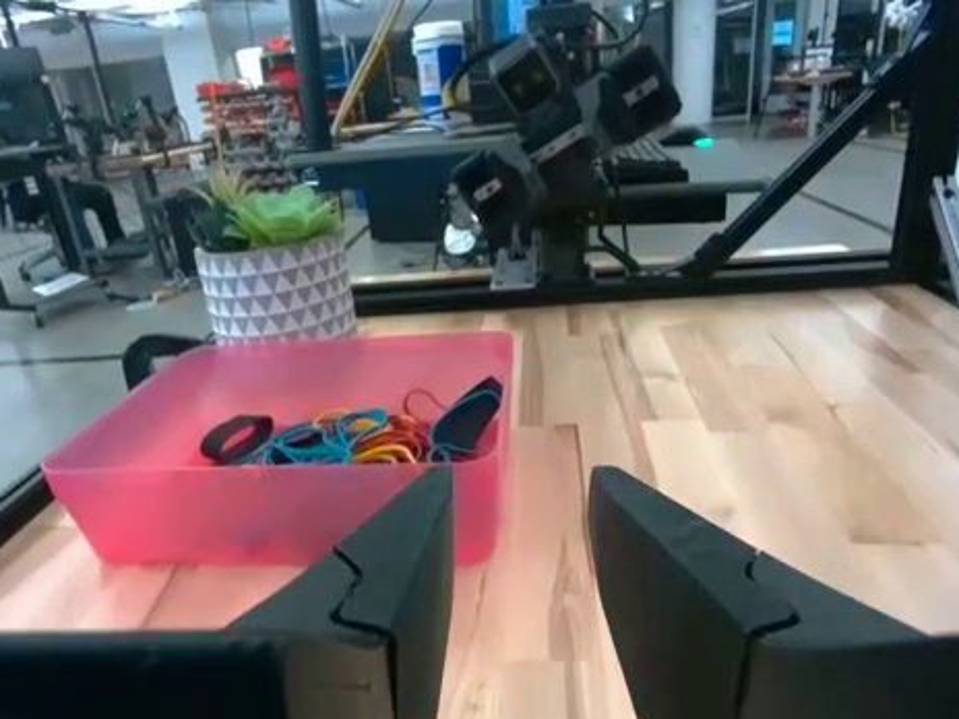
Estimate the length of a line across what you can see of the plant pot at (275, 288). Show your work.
Physical size ≈ 12.6 cm
Opposite edges: (206, 299), (350, 285)
Size in the image = √((350 − 206)² + (299 − 285)²) = 145 px
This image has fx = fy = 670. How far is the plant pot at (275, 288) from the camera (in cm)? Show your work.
Depth = focal length × physical size / size in the image = 670 × 12.6 / 145 = 58.2 cm
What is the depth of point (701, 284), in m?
0.74
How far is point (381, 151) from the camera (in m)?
1.26
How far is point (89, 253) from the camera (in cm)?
367.0
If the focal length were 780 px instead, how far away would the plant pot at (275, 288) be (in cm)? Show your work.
Depth = focal length × physical size / size in the image = 780 × 12.6 / 145 = 67.8 cm
